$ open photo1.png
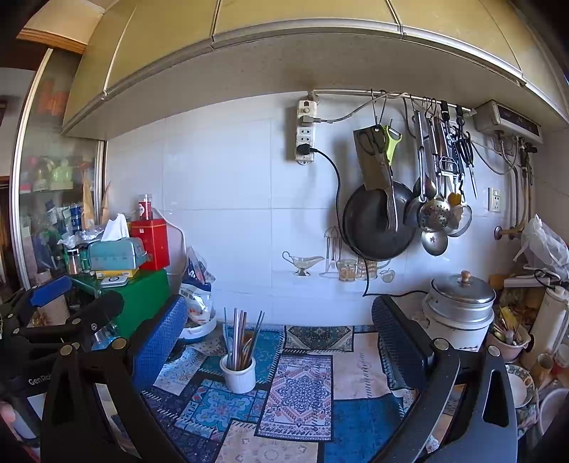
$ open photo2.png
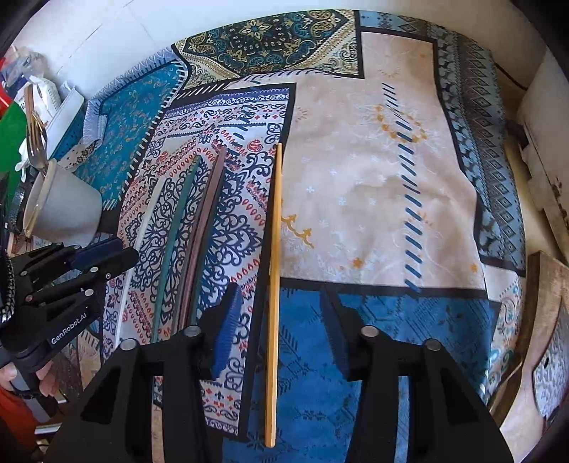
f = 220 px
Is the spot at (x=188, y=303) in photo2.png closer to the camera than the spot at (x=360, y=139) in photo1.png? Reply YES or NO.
YES
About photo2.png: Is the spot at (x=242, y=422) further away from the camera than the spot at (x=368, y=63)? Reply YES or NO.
NO
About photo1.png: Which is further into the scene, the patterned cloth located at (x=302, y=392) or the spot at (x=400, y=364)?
The patterned cloth located at (x=302, y=392)
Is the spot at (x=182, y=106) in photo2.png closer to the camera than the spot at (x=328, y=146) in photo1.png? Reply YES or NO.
YES
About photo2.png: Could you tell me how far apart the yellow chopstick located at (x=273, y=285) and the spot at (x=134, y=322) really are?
13.7cm
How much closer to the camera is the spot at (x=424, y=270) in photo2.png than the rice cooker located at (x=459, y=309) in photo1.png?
26.8cm
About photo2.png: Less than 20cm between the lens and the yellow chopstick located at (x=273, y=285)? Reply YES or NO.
YES
